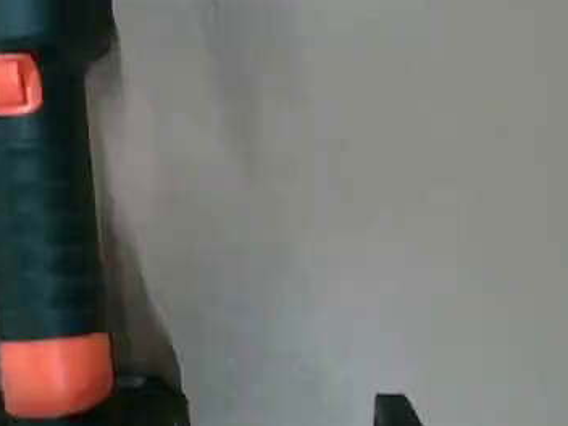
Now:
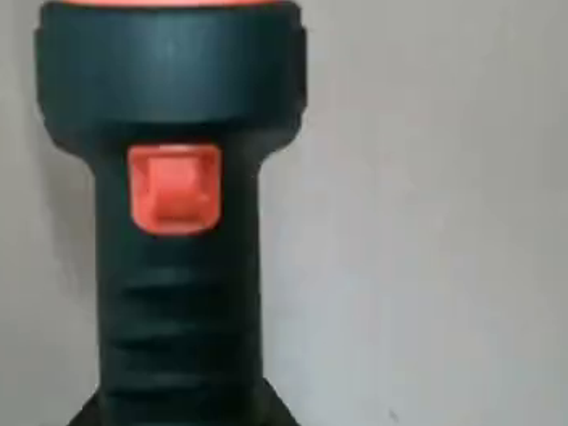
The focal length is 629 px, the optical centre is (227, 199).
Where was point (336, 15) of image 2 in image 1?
[366, 144]
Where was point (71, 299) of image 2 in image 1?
out of view
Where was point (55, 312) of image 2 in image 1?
out of view
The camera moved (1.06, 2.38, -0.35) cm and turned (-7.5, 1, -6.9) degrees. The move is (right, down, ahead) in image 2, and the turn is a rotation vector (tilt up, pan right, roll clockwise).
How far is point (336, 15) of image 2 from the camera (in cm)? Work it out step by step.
In image 1: (366, 144)
Lens distortion: small
Corrected for the turn = (366, 144) rotated by (7.5, -1, 6.9) degrees = (368, 77)
Parallax in y = 77 - 15 = 62 px
Pixels from centre = 77 - 199 = -122 px
Depth = (focal length * move down - pixels from centre * move ahead) / parallax = (629 * 2.38 - (-122) * (-0.35)) / 62 = (1497.02 - 42.7) / 62 = 1454.32 / 62 = 23.5 cm
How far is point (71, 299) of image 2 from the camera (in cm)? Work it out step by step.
In image 1: out of view, so can't triangulate
Depth by eye ~ 27.2 cm
